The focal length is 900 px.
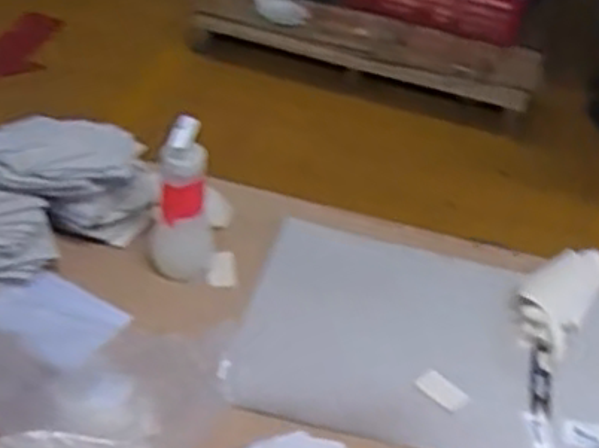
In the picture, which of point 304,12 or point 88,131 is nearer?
point 88,131

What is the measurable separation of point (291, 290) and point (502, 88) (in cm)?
146.7

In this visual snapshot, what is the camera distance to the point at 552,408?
3.155 ft

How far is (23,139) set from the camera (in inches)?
41.19

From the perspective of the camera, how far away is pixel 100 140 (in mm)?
1027

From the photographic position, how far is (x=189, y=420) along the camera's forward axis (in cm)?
91.2

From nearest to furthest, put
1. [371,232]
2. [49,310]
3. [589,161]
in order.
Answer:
[49,310] → [371,232] → [589,161]

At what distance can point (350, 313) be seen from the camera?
3.347 feet

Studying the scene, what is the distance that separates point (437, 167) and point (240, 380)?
1.47m

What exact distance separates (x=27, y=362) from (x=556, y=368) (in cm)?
55.1

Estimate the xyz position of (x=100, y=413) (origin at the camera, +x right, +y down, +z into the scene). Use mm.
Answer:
(-188, 180, 910)

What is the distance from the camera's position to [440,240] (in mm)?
1152

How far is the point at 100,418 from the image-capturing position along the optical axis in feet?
2.97

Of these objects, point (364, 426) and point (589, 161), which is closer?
point (364, 426)

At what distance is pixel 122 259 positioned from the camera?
1.09 meters

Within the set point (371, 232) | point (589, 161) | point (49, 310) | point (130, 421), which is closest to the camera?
point (130, 421)

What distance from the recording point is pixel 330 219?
3.728 ft

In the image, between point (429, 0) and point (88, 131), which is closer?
point (88, 131)

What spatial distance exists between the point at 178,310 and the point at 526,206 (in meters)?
1.38

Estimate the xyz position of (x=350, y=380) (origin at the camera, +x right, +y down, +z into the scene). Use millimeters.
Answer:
(55, 162, 955)

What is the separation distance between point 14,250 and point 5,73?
154.0 centimetres

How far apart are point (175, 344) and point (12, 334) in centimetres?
16.3

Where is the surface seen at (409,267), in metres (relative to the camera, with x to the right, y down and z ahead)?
(0.132, 0.052, 1.085)
